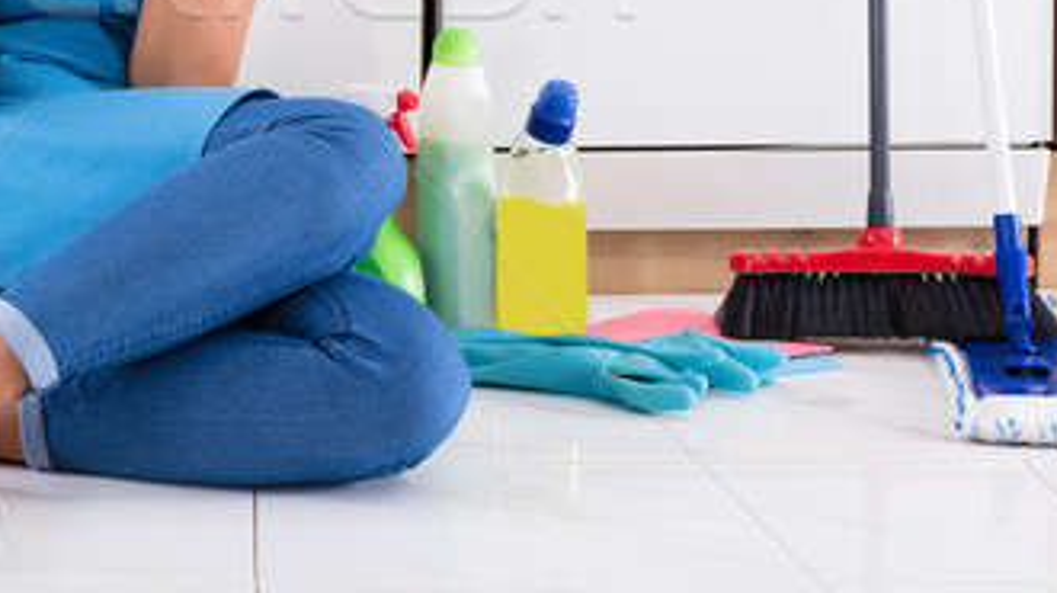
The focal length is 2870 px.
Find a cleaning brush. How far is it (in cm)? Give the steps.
Position in the image: (872, 296)
Edges: (731, 293), (1048, 306)
Apparent size = sqrt((1048 - 731)**2 + (306 - 293)**2) = 317 px
True size ~ 28.8 cm
Distance from the camera = focal length * true size / apparent size = 2870 * 28.8 / 317 = 260.7 cm
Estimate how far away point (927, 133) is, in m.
2.818
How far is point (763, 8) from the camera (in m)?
2.807
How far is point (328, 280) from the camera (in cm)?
220.8
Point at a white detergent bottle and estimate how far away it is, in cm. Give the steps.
Position in the image: (456, 184)
Edges: (453, 30), (462, 325)
Apparent size = sqrt((462 - 453)**2 + (325 - 30)**2) = 295 px
True size ~ 27.3 cm
Distance from the camera = focal length * true size / apparent size = 2870 * 27.3 / 295 = 265.6 cm
